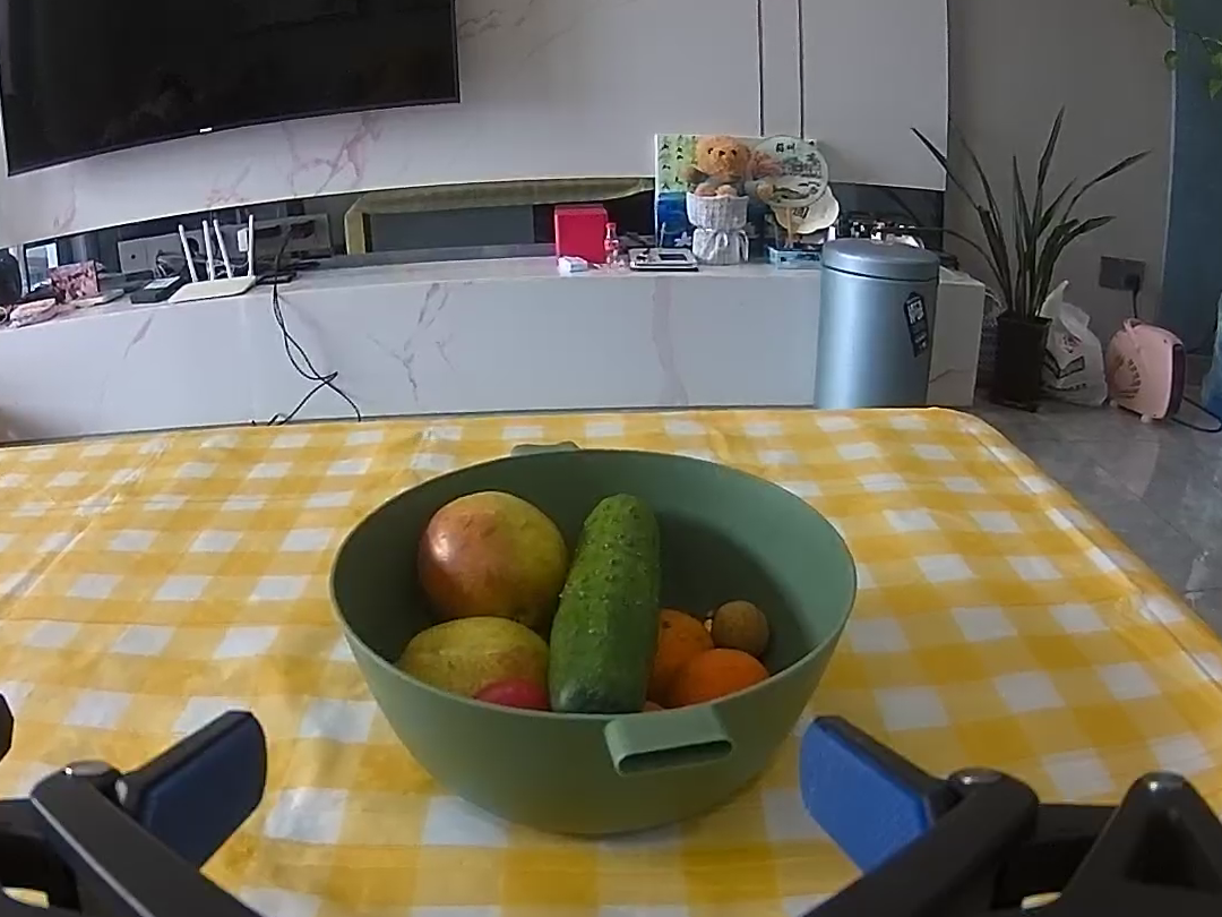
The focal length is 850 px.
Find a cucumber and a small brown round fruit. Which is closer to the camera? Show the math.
Cucumber: pixel (607, 607), depth ≈ 28.8 cm
Small brown round fruit: pixel (739, 626), depth ≈ 34.5 cm
Compare the depths: 28.8 < 34.5
Closer to the camera: cucumber
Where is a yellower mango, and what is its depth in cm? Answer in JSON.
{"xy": [471, 652], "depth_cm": 29.5}
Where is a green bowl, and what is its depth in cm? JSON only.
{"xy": [822, 572], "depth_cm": 32.2}
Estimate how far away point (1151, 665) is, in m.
0.34
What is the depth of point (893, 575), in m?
0.43
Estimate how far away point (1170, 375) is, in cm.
165.9
